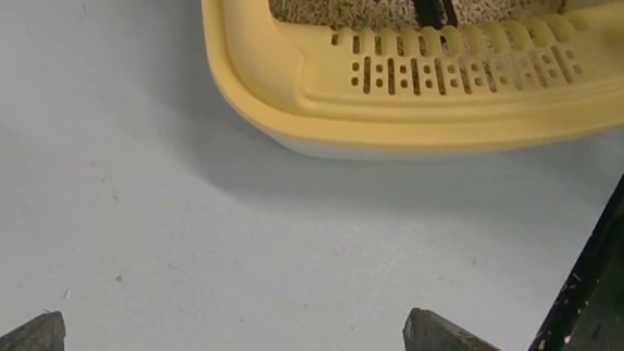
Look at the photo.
1. How far to go forward till I'm level with the litter box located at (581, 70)?
(a) 10.1 centimeters
(b) 18.1 centimeters
b
